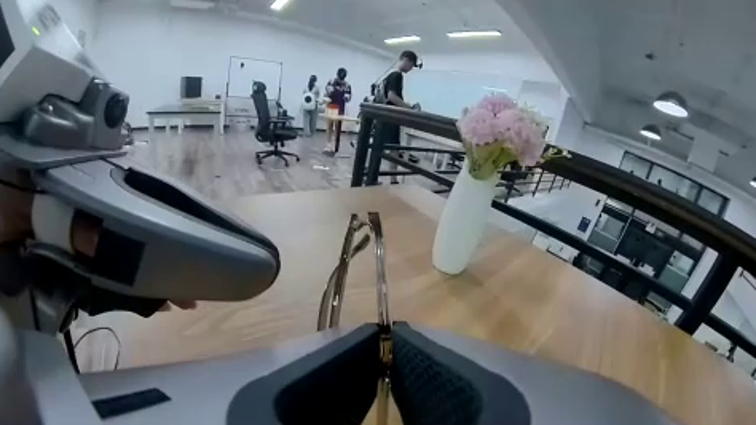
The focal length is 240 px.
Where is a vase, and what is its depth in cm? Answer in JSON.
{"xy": [466, 216], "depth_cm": 36.7}
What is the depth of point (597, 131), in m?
4.359
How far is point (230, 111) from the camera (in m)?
4.519
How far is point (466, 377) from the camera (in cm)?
6.2
